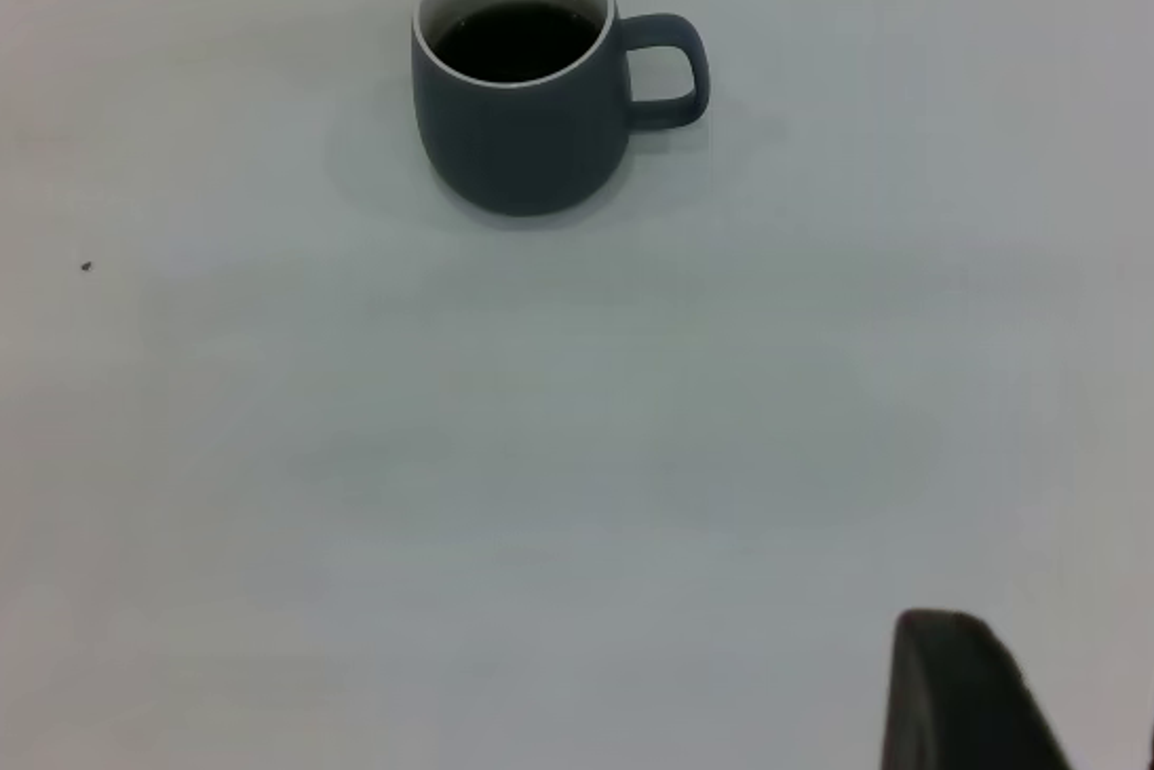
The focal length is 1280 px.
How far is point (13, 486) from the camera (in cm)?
51.5
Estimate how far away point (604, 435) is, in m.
0.523
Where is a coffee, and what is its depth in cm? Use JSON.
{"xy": [511, 43], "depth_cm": 55.3}
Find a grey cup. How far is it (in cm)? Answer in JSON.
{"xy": [528, 146], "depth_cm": 52.6}
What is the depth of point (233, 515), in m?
0.508
